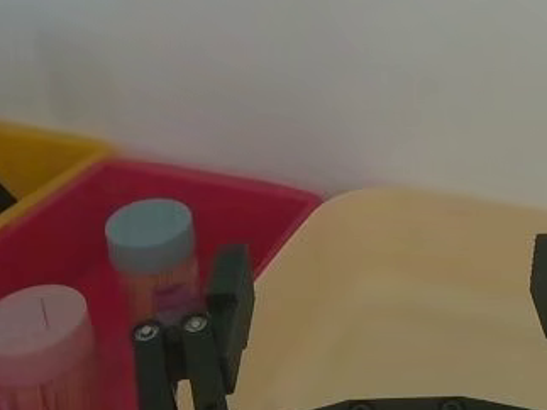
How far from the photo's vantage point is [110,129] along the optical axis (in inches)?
21.10

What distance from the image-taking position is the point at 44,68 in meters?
0.533

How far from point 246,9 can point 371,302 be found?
21.0 centimetres

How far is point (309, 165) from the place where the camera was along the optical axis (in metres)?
0.469

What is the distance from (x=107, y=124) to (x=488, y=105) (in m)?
0.297

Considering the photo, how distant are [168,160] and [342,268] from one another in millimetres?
168

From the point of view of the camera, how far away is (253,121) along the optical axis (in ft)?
1.551

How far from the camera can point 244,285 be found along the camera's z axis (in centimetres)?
16.8

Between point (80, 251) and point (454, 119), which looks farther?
point (80, 251)

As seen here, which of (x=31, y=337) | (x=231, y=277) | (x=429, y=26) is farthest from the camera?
(x=429, y=26)

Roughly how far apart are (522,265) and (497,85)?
116 mm

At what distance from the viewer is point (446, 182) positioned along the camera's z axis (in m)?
0.427

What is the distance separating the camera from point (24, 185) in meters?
0.570

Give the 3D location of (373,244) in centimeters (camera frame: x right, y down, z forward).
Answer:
(6.7, 2.6, 44.4)

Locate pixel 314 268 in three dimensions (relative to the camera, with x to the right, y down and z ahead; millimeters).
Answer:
(26, 39, 418)

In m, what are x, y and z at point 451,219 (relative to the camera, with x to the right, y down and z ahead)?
(0.113, 0.009, 0.416)

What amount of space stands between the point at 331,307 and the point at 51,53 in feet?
0.938

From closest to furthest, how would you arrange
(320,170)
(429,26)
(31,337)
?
(31,337) → (429,26) → (320,170)

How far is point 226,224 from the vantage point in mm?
475

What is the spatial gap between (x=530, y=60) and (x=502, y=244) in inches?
4.68

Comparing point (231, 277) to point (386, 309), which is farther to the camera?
point (386, 309)

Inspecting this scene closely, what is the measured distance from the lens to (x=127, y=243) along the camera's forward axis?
0.392 metres

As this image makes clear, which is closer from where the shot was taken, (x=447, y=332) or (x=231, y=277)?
(x=231, y=277)
